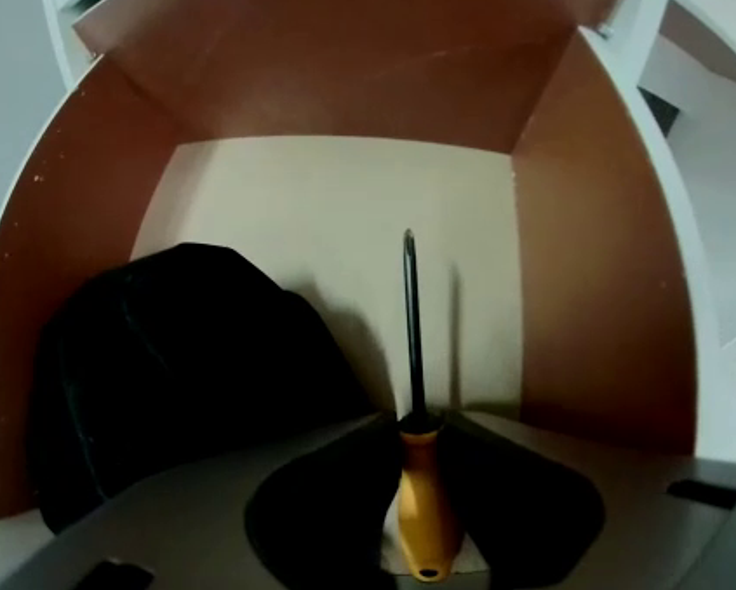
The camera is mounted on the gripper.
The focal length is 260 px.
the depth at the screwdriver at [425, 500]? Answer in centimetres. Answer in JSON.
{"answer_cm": 9.3}
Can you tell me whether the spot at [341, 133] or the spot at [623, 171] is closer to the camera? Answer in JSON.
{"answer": "spot at [623, 171]"}
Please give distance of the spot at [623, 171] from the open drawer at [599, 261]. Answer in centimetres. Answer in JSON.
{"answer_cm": 3.1}
